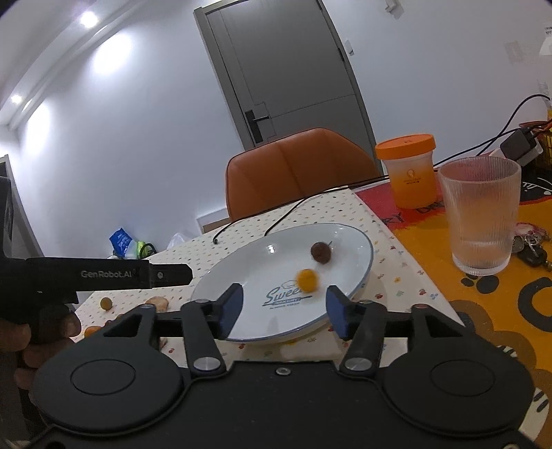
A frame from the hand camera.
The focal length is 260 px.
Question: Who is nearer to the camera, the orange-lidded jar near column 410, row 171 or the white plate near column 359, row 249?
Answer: the white plate

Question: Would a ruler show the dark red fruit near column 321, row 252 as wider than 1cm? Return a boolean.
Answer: true

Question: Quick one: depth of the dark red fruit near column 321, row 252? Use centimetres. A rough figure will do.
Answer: Estimated at 30cm.

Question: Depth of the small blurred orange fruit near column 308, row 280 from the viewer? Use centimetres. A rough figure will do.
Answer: About 27cm.

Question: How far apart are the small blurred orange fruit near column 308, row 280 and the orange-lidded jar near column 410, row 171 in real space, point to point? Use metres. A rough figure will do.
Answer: Around 0.24m.

